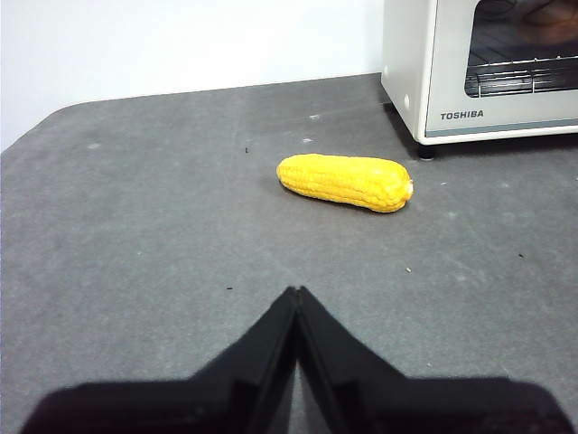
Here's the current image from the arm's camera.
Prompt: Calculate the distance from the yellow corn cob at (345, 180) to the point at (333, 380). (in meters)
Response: roughly 0.29 meters

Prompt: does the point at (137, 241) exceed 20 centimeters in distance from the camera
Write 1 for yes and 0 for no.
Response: 1

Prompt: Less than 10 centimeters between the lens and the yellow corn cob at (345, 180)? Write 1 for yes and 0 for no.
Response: 0

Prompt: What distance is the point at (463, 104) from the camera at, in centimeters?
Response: The depth is 39 centimeters.

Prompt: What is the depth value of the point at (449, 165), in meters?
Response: About 0.43 meters from the camera.

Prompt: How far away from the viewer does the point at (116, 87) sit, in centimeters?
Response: That's 71 centimeters.

